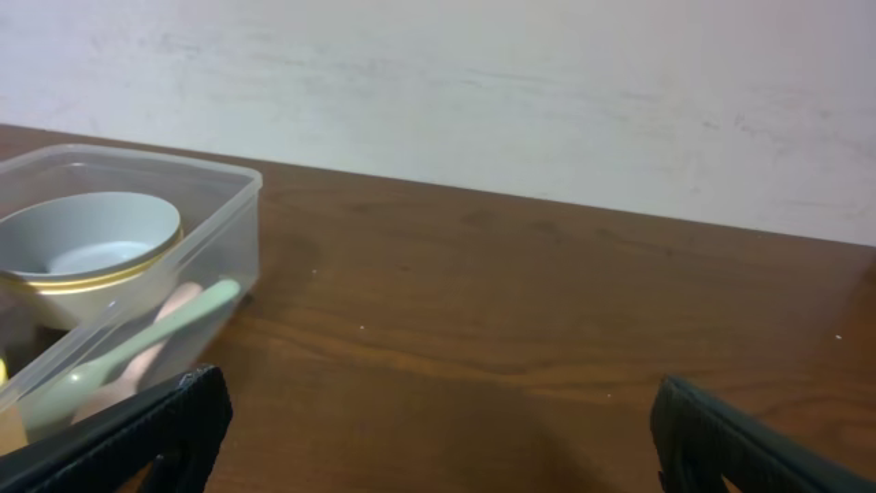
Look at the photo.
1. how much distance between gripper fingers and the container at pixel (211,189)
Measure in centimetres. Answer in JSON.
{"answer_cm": 32.9}
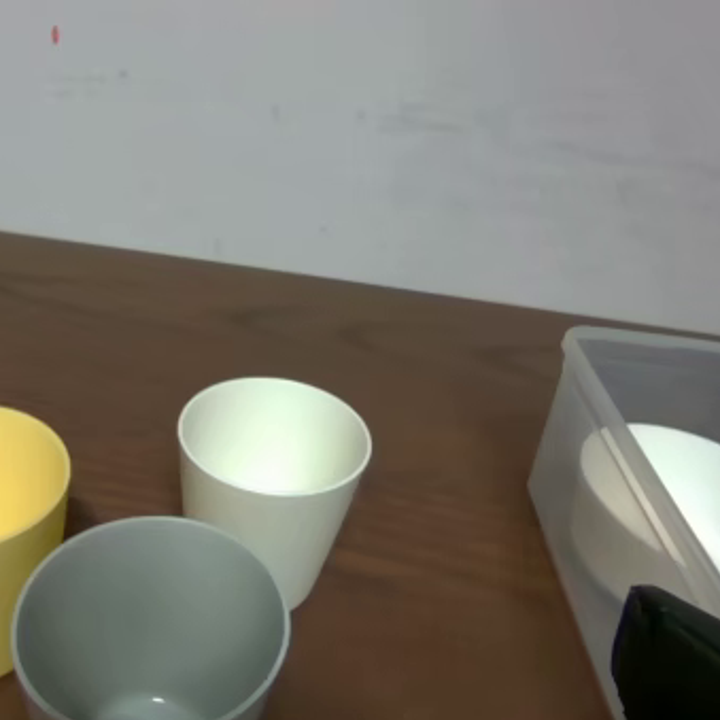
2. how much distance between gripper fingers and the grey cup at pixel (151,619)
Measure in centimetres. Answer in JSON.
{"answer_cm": 15.9}
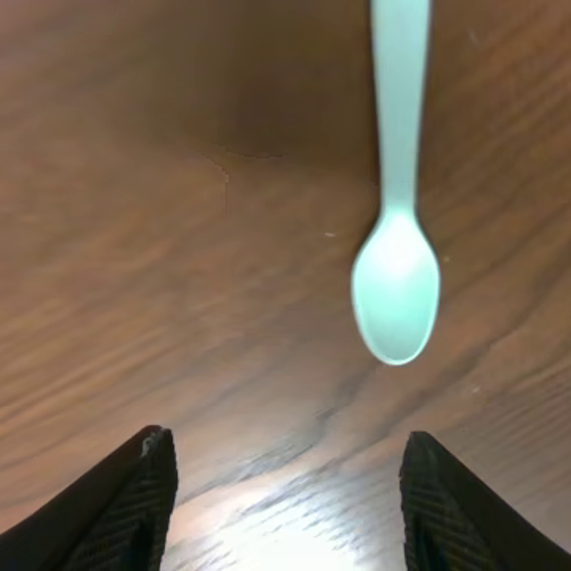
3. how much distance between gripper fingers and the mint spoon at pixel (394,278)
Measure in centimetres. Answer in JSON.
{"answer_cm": 11.9}
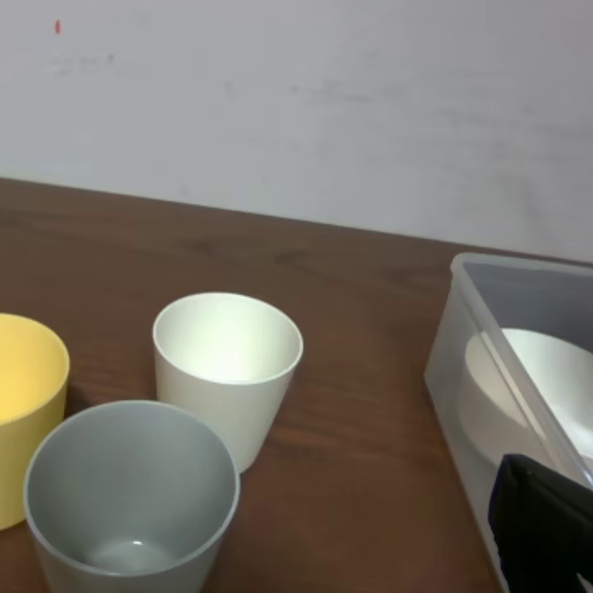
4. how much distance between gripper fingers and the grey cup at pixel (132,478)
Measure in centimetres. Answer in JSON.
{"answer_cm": 15.8}
